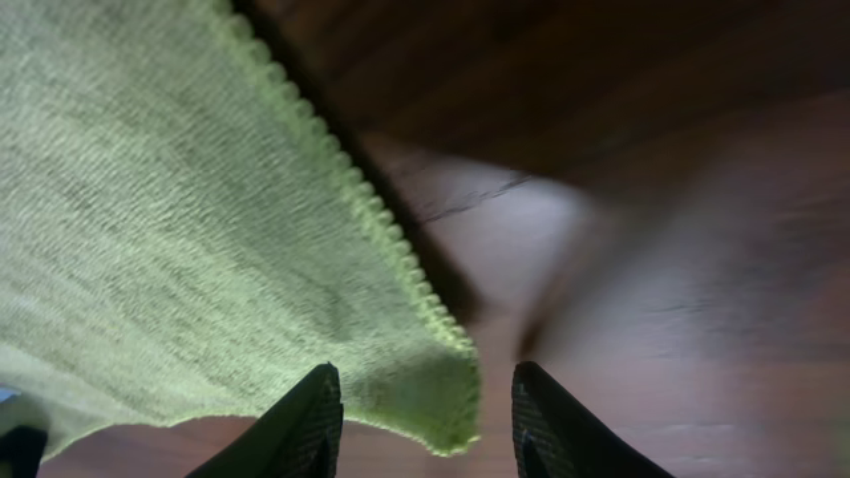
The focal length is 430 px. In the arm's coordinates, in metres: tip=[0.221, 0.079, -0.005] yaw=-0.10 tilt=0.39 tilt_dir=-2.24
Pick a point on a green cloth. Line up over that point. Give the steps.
Green cloth: at (210, 271)
Where the gripper would land: (424, 377)
Error right in the image ~ -0.049 m
Error up in the image ~ 0.020 m
Image right, in the arm's axes = (cos(yaw), sin(yaw)) = (cos(-0.10), sin(-0.10)) = (0.995, -0.100)
Image up, in the arm's axes = (-sin(yaw), cos(yaw)) = (0.100, 0.995)
Move = error right * image right + error up * image up = -0.049 * (0.995, -0.100) + 0.020 * (0.100, 0.995) = (-0.047, 0.025) m
Goal = tip + move = (0.221, 0.079) + (-0.047, 0.025) = (0.174, 0.104) m
Length of the move = sqrt((-0.047)**2 + 0.025**2) = 0.053 m
Lined up to begin with (within 0.02 m)? 0.053 >= 0.02, so no
